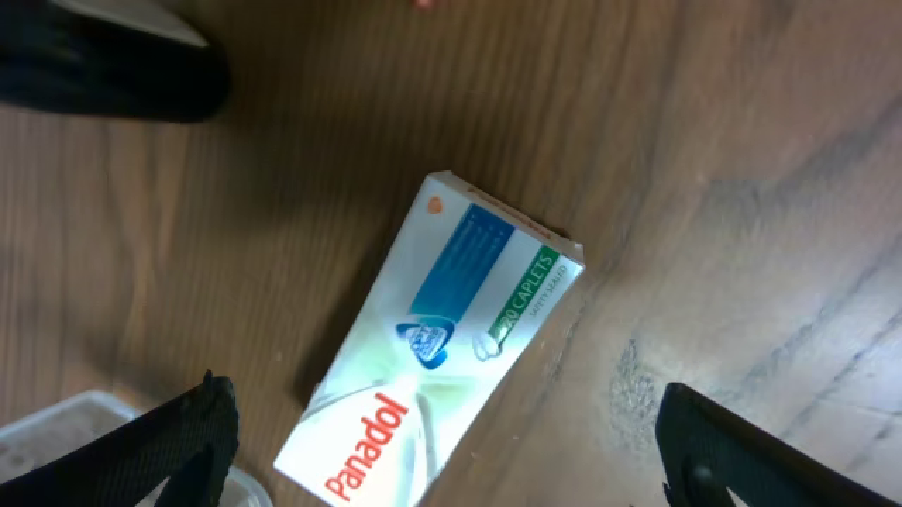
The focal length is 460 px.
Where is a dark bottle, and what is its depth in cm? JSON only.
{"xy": [102, 57], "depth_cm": 12.1}
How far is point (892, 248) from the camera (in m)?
0.126
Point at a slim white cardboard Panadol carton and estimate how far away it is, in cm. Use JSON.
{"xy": [481, 269], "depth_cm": 12.9}
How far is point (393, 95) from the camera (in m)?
0.153
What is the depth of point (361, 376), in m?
0.144
